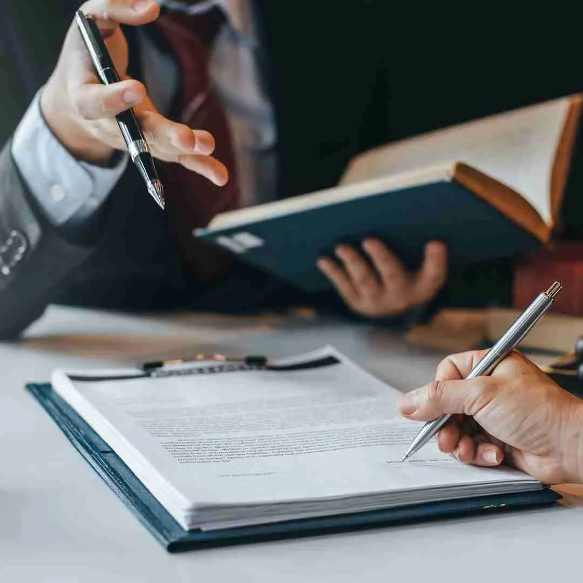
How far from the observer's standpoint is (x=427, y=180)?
844 millimetres

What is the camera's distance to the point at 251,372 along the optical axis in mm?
892

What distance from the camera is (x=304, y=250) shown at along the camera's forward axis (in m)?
1.12

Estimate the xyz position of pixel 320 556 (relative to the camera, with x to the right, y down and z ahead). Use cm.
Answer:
(2, 16, 51)

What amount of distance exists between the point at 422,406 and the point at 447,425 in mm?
33

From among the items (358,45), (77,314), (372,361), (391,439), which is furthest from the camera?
(358,45)

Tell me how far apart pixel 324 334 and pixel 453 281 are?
46 centimetres

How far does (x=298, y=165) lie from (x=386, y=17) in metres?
0.48

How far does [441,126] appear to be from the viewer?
1.74 meters

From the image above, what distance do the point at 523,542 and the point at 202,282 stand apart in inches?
34.9

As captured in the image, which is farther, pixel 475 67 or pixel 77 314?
pixel 475 67

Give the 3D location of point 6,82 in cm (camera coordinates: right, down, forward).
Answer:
(-40, -29, 116)

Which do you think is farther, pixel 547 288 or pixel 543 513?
pixel 547 288

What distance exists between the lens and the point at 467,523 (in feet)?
1.85

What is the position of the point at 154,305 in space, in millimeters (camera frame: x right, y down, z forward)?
(-223, 22, 1354)

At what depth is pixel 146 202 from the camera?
1.24 metres

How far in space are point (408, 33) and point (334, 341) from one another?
87 cm

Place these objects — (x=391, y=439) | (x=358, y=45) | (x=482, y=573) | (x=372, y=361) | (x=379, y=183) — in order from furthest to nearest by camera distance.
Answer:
(x=358, y=45), (x=372, y=361), (x=379, y=183), (x=391, y=439), (x=482, y=573)

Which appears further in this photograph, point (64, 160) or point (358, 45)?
point (358, 45)

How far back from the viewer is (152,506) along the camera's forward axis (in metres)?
0.55

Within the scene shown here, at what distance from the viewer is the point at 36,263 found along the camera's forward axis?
3.46ft

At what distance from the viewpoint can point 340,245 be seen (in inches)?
43.8

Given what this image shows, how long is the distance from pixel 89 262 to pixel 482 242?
1.90 ft
